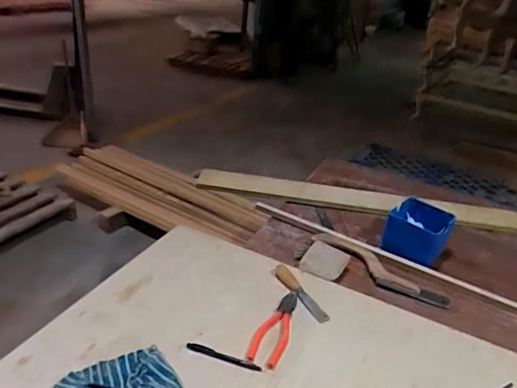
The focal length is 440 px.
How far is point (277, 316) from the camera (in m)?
0.81
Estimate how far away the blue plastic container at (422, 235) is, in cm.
110.2
